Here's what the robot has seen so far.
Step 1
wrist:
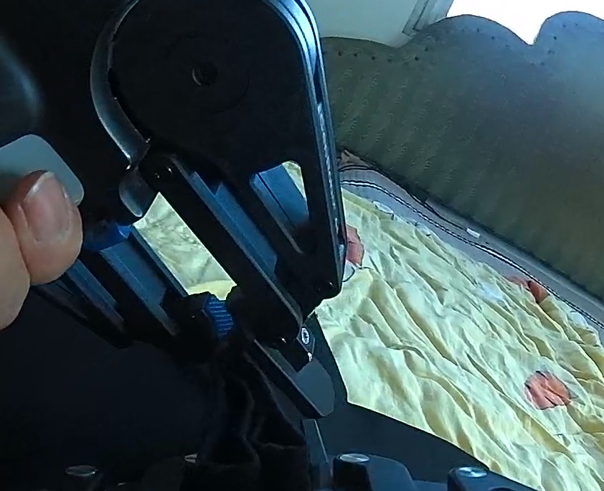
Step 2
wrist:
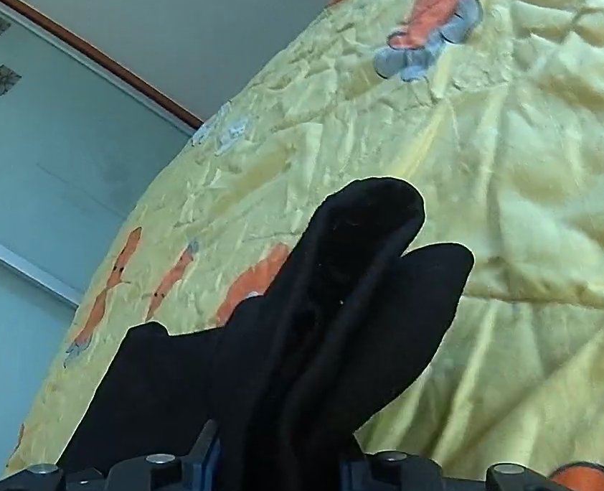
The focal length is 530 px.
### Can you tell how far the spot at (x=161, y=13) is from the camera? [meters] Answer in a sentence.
Relative to the camera, the spot at (x=161, y=13) sits at a depth of 1.54 meters.

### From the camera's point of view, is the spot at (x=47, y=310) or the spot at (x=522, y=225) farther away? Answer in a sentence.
Of the pair the spot at (x=522, y=225) and the spot at (x=47, y=310), the one farther out is the spot at (x=47, y=310).

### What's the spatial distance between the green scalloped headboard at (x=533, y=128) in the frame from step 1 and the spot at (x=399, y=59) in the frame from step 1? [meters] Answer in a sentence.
The actual distance between the green scalloped headboard at (x=533, y=128) in the frame from step 1 and the spot at (x=399, y=59) in the frame from step 1 is close to 0.44 meters.

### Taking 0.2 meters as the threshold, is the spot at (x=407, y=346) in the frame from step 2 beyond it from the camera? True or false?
false

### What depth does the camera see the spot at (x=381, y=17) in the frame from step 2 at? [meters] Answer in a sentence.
The camera sees the spot at (x=381, y=17) in the frame from step 2 at a depth of 0.47 meters.

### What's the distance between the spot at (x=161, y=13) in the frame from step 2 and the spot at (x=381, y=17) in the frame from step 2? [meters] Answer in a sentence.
The spot at (x=381, y=17) in the frame from step 2 lies at a distance from the spot at (x=161, y=13) in the frame from step 2 of about 1.29 meters.

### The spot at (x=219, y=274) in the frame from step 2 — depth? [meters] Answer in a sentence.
The camera is separated from the spot at (x=219, y=274) in the frame from step 2 by 0.42 meters.

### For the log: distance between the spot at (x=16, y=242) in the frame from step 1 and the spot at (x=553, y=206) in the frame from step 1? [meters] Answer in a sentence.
The direct distance between the spot at (x=16, y=242) in the frame from step 1 and the spot at (x=553, y=206) in the frame from step 1 works out to 1.65 meters.

